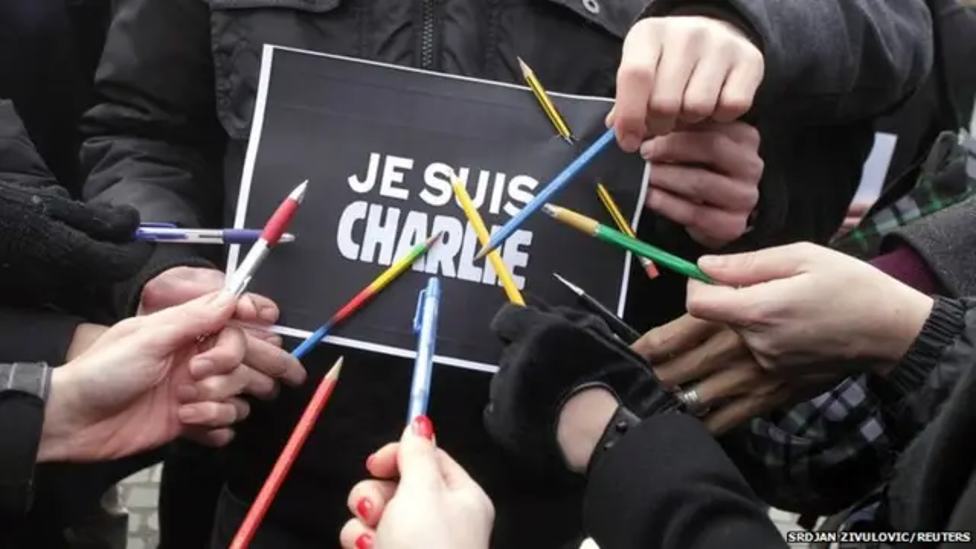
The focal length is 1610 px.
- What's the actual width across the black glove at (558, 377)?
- 10.0 centimeters.
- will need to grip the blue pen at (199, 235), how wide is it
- 1.0 centimeters.
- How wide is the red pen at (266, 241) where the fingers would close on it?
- 1.2 centimeters.
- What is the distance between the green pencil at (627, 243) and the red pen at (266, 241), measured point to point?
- 25.0 centimeters.
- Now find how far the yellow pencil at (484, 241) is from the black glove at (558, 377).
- 13.7 centimeters.
